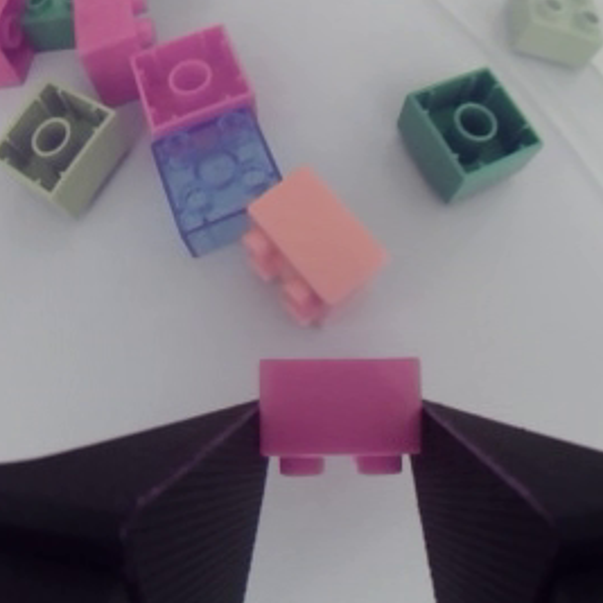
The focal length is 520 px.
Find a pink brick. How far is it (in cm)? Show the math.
Position in the image: (339, 405)
Edge pixels: (341, 360), (341, 455)
Apparent size = 455 - 360 = 95 px
Actual size: about 1.8 cm
Distance = focal length * actual size / apparent size = 520 * 1.8 / 95 = 9.9 cm
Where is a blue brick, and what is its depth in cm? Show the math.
Position in the image: (215, 156)
Edge pixels: (170, 200), (273, 161)
Apparent size = sqrt((273 - 170)^2 + (200 - 161)^2) = 110 px
Actual size: about 3.0 cm
Distance = focal length * actual size / apparent size = 520 * 3.0 / 110 = 14.2 cm
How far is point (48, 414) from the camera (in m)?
0.13
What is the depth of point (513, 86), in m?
0.17
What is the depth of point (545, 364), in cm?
14.8
